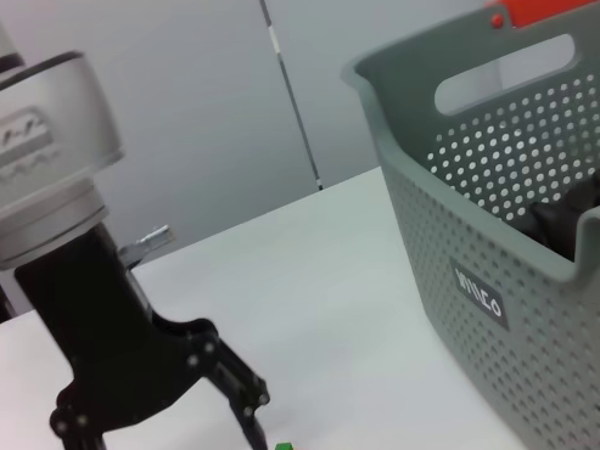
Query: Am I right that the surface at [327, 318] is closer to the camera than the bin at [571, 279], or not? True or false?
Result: False.
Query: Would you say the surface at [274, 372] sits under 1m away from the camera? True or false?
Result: True.
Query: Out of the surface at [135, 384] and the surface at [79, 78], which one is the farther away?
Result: The surface at [135, 384].
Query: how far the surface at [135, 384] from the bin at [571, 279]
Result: 0.23m.
